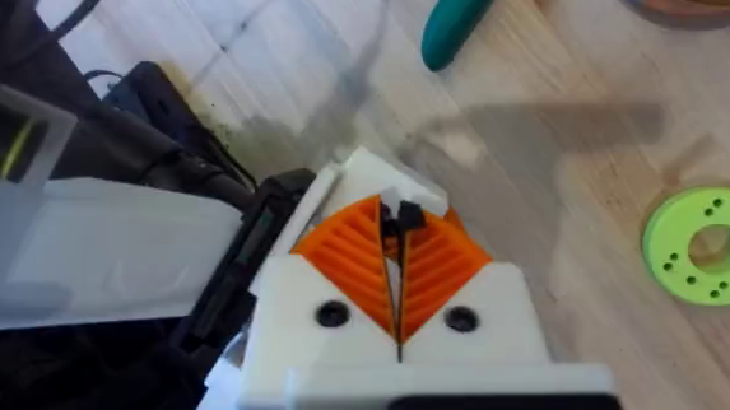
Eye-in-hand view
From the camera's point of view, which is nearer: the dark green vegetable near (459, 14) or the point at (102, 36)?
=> the dark green vegetable near (459, 14)
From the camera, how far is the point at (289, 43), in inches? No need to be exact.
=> roughly 16 in
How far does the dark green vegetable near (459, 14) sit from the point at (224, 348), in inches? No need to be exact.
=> roughly 11 in
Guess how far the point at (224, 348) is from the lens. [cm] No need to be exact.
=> roughly 24 cm
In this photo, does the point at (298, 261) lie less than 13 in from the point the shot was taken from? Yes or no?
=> yes
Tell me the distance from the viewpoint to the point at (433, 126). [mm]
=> roughly 381 mm
